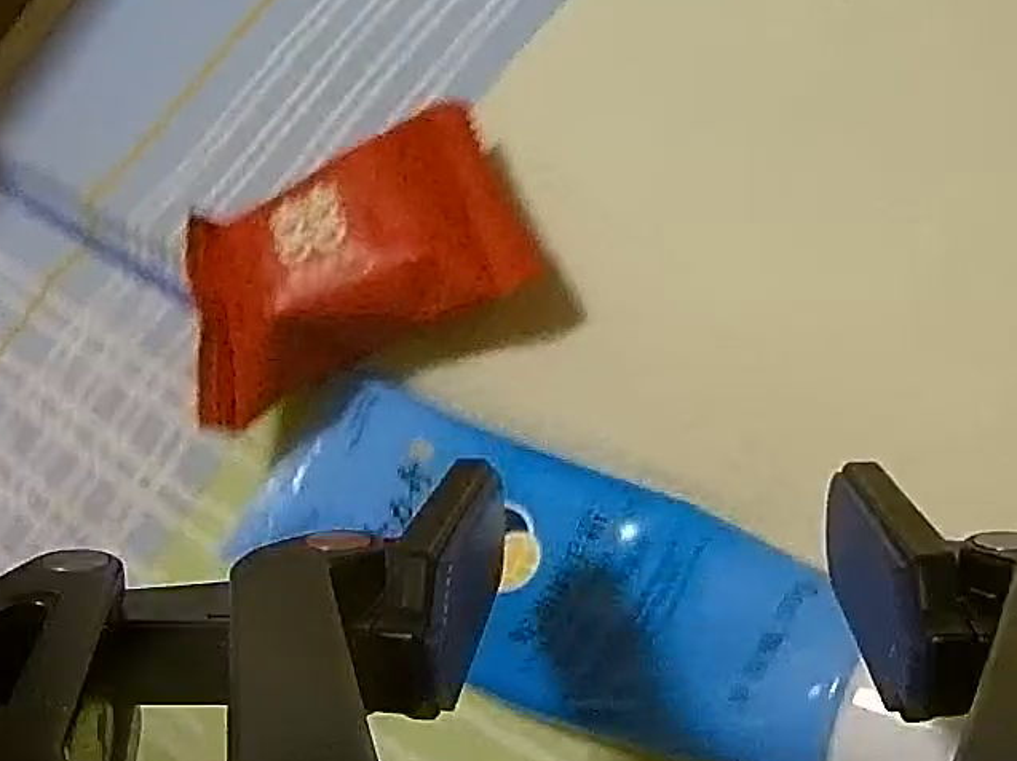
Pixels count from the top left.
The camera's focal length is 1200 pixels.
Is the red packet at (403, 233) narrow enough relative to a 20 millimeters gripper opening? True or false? False
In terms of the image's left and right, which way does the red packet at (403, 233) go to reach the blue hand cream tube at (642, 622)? Right
